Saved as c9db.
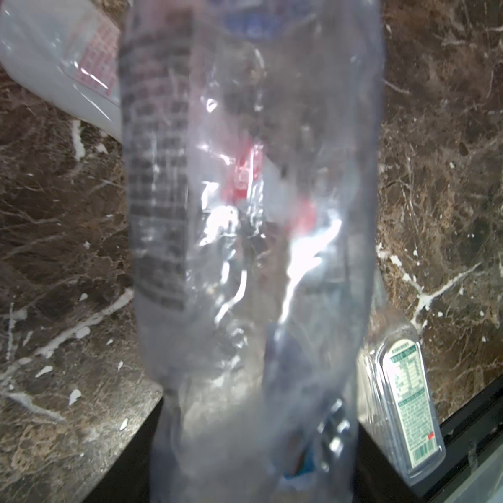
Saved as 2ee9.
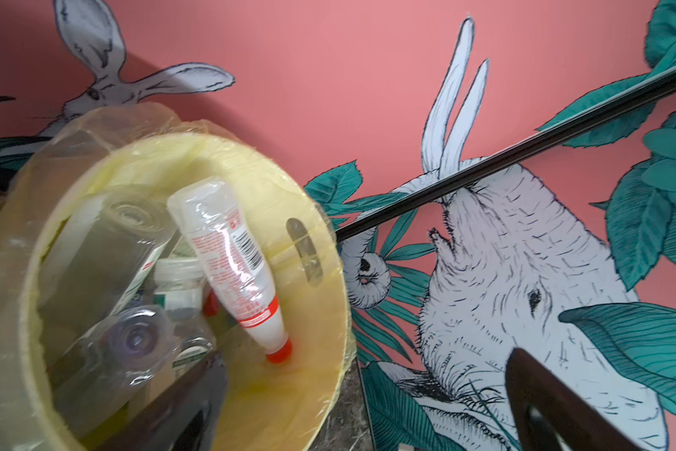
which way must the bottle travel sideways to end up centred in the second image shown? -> right
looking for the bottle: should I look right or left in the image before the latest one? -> right
